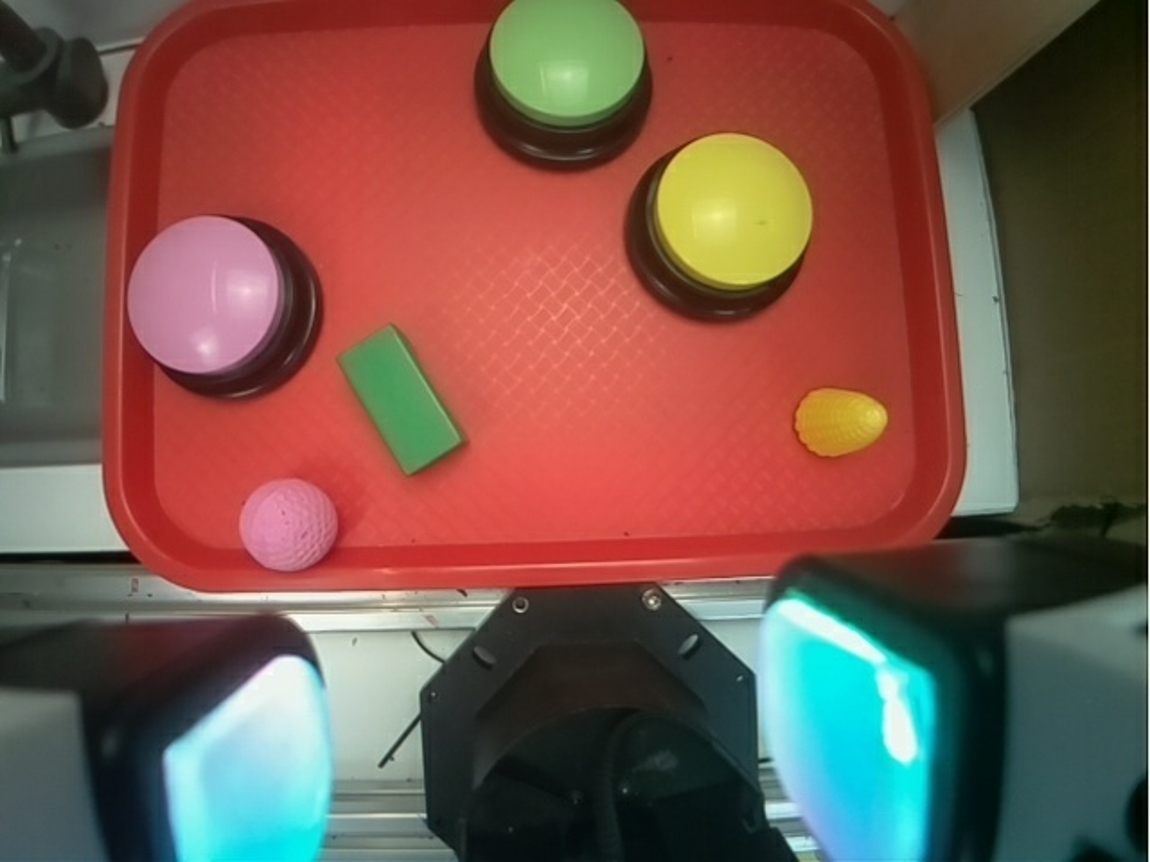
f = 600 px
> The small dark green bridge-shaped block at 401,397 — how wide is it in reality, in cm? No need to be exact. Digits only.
3
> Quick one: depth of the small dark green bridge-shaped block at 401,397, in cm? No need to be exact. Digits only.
25
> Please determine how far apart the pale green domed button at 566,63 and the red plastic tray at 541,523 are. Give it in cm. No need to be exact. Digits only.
20
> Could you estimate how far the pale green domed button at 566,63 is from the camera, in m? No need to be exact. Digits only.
0.25
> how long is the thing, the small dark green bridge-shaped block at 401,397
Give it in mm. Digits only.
59
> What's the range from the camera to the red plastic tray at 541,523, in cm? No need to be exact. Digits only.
28
